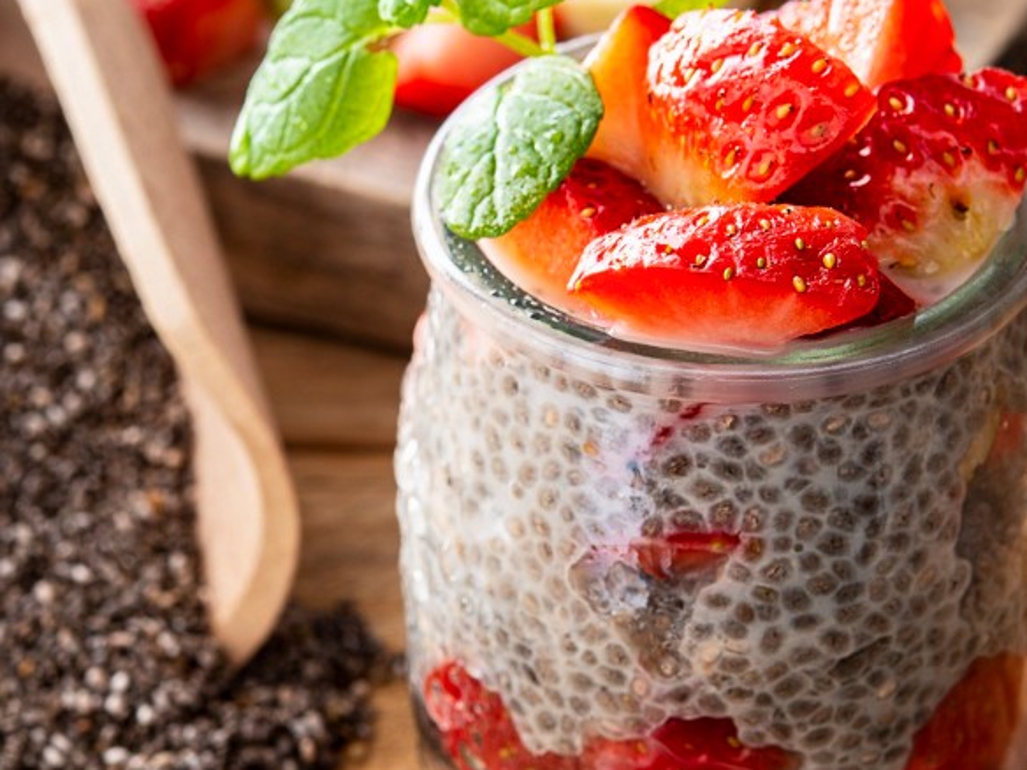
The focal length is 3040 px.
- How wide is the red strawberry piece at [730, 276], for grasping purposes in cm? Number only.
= 1.4
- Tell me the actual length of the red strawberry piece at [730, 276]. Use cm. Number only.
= 3.0
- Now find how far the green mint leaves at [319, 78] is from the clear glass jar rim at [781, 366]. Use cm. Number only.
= 6.4
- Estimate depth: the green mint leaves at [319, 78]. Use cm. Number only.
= 33.3
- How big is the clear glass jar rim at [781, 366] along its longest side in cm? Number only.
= 6.1
